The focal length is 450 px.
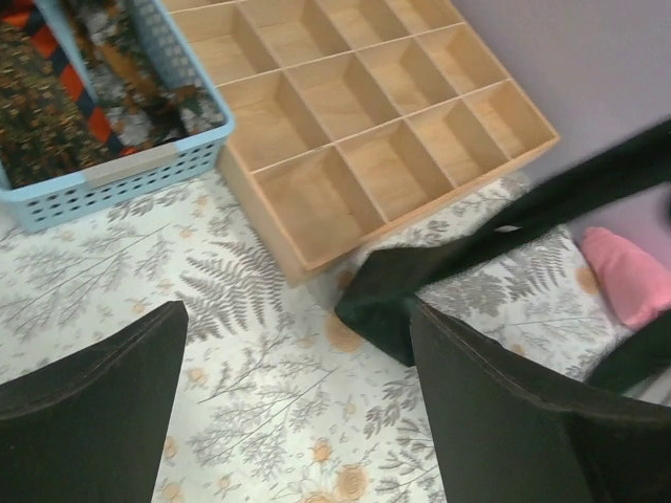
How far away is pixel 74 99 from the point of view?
442 millimetres

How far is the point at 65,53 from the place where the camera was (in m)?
0.463

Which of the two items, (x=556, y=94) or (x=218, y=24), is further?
(x=556, y=94)

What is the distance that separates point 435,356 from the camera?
0.419 feet

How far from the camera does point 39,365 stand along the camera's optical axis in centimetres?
35.3

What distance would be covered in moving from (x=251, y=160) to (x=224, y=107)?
8.9cm

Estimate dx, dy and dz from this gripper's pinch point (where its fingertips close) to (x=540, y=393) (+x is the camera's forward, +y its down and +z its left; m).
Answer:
(-0.068, 0.005, -0.048)

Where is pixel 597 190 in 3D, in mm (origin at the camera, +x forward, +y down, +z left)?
(179, -24, -100)

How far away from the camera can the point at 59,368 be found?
0.087 meters

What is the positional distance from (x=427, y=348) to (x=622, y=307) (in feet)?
1.875

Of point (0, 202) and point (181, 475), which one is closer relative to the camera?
point (181, 475)

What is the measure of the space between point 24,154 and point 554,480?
477 mm

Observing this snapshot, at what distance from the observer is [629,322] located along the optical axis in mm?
594

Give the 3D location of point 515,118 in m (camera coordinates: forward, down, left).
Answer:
(0.657, -0.189, -0.255)

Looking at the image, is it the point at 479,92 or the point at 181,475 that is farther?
the point at 479,92

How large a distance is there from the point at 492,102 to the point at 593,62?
12.8 cm

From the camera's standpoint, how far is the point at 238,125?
0.516 meters

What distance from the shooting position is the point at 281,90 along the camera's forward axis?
531mm

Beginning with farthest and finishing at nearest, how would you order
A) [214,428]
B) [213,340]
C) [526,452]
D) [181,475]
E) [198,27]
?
1. [198,27]
2. [213,340]
3. [214,428]
4. [181,475]
5. [526,452]

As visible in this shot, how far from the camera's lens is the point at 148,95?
0.477m

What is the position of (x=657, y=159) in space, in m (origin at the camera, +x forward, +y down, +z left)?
(0.156, -0.030, -0.107)

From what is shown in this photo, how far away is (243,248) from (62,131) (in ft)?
0.677

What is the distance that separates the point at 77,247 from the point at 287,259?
19.7 centimetres

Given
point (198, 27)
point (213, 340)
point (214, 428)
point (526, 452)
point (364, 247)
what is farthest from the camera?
point (198, 27)

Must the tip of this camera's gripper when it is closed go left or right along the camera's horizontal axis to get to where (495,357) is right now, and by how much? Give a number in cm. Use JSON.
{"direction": "right", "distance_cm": 4.6}

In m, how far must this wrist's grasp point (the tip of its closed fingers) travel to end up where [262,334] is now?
0.296

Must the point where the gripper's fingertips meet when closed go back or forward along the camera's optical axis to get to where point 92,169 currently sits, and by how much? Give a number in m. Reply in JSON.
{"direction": "forward", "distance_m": 0.200}
